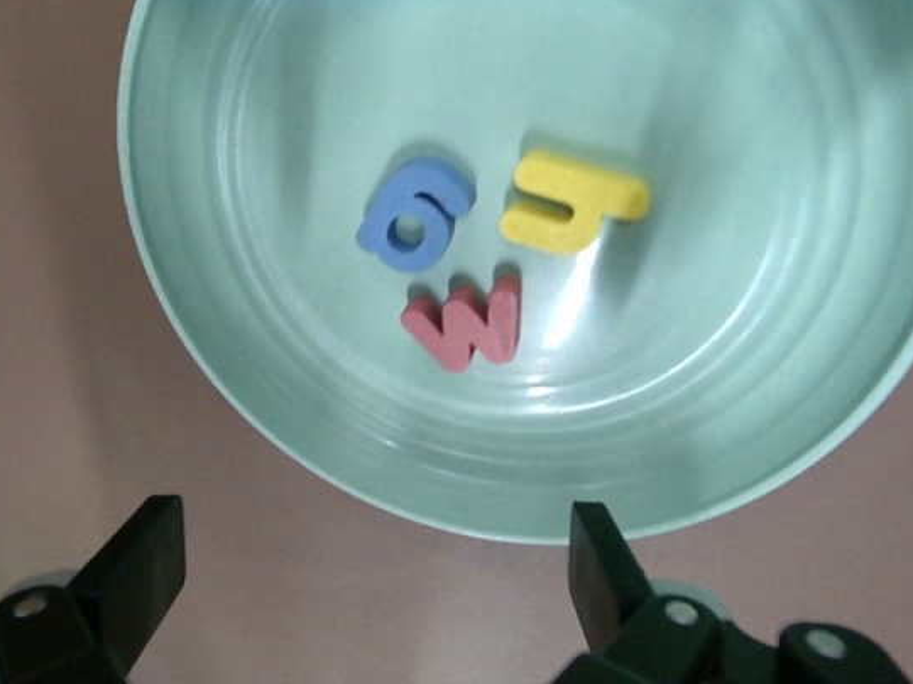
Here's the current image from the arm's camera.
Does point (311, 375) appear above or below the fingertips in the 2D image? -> above
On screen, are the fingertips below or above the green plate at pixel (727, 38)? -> below
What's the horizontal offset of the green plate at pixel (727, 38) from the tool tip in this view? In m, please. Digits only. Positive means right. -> 0.078
